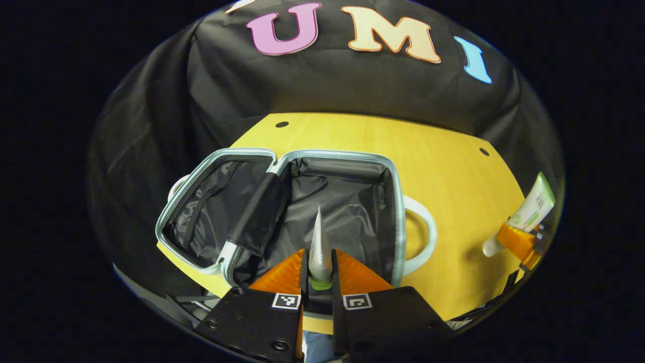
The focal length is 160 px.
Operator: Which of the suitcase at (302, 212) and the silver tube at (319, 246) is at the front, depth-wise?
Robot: silver tube
